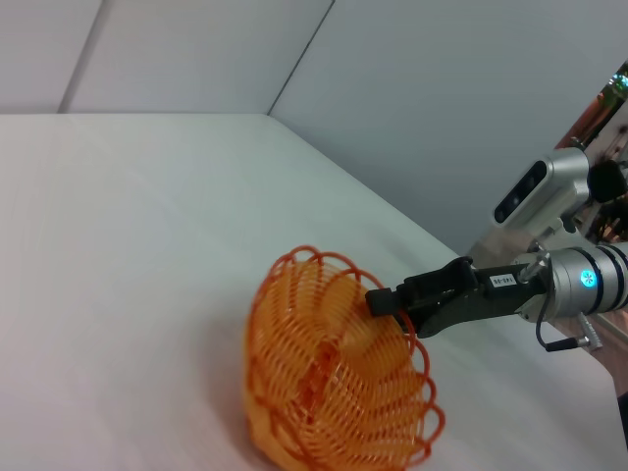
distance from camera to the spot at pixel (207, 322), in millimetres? Roughly 383 millimetres from the viewpoint.
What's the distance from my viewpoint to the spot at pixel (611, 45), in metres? About 0.754 metres.
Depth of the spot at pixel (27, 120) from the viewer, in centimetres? Roughly 47.1 centimetres from the viewpoint.
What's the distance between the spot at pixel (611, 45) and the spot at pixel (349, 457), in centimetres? The distance is about 65.5 centimetres.
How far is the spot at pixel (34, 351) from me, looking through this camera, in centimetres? About 28.9 centimetres from the camera.
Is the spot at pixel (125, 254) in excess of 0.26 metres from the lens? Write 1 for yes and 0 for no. 1
